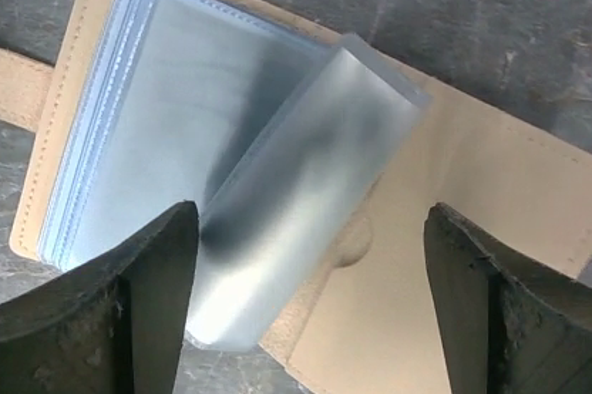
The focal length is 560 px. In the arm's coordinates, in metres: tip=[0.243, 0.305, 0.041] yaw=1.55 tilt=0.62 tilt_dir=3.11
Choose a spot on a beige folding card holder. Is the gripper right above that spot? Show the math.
Beige folding card holder: at (356, 334)
Spot straight below the gripper: (309, 217)
Error right in the picture ≈ 0.015 m
Error up in the picture ≈ -0.057 m
Picture right, in the arm's axes = (cos(yaw), sin(yaw)) = (cos(1.55), sin(1.55)) = (0.021, 1.000)
Picture up, in the arm's axes = (-sin(yaw), cos(yaw)) = (-1.000, 0.021)
Move = error right × picture right + error up × picture up = 0.015 × (0.021, 1.000) + (-0.057) × (-1.000, 0.021) = (0.057, 0.014) m
Target = tip + move = (0.243, 0.305) + (0.057, 0.014) = (0.300, 0.319) m
Length of the move = √(0.057² + 0.014²) = 0.059 m
Lined up (within 0.02 m)? 0.059 ≥ 0.02, so no
